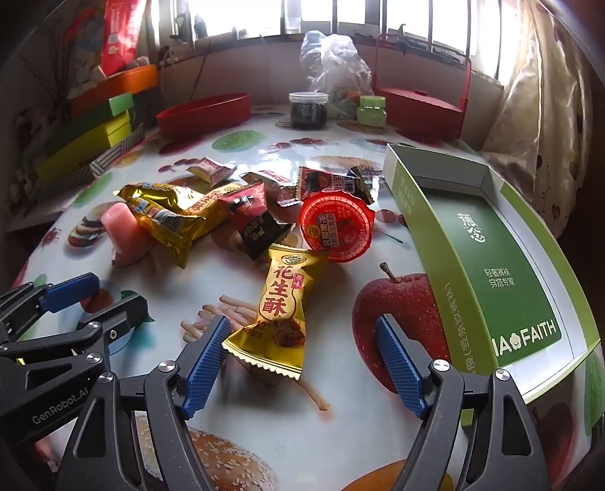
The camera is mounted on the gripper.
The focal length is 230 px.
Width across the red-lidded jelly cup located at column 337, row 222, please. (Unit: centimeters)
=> ~4.7 cm.
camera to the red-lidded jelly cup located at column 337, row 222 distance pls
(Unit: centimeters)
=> ~13.9 cm.
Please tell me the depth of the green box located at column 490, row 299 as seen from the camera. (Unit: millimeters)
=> ~123 mm.
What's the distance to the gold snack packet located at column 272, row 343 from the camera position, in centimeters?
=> ~10.4 cm.
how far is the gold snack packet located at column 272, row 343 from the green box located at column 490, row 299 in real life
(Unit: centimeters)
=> ~14.9 cm.
